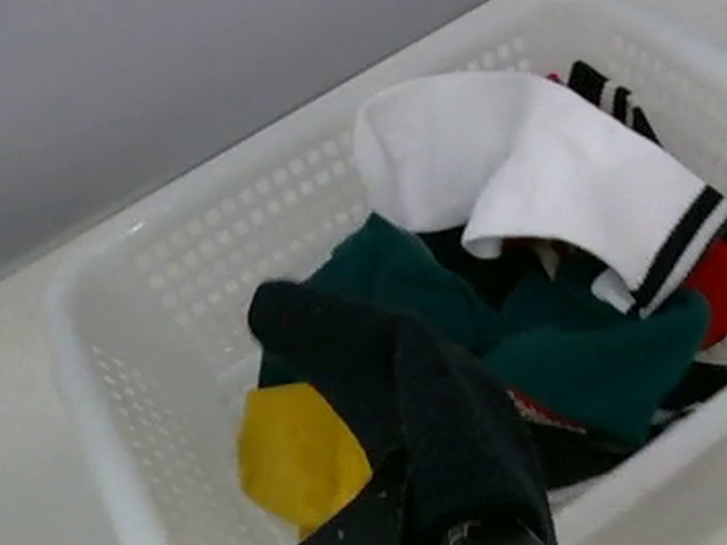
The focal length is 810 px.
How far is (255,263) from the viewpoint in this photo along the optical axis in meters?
0.454

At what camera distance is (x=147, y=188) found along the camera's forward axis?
0.649m

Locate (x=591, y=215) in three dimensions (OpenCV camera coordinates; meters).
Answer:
(0.098, -0.024, 0.342)

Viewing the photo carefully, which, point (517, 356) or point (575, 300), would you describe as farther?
point (575, 300)

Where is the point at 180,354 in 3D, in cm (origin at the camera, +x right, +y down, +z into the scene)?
(-9.9, 4.5, 45.3)

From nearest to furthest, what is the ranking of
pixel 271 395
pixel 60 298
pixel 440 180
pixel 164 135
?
1. pixel 271 395
2. pixel 60 298
3. pixel 440 180
4. pixel 164 135

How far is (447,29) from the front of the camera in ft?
2.095

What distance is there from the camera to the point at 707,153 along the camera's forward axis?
40.9cm

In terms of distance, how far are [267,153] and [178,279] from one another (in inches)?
3.19

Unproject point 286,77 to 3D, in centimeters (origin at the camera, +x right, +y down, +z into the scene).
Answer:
(-6.2, -16.0, 69.2)

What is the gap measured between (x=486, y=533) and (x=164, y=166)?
62.5 centimetres

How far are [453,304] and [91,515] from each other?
23.8 centimetres

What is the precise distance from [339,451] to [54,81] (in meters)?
0.395

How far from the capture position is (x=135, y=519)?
12.22 inches

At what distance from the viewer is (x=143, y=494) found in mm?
320

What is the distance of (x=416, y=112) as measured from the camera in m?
0.440

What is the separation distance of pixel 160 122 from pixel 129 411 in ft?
1.141

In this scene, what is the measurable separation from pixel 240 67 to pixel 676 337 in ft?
1.483

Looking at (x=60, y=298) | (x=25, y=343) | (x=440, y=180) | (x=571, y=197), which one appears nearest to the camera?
(x=571, y=197)

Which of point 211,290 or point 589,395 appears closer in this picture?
point 589,395

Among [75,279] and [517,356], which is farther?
[75,279]

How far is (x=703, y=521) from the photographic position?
0.353 m

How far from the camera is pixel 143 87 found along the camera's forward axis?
0.638 metres
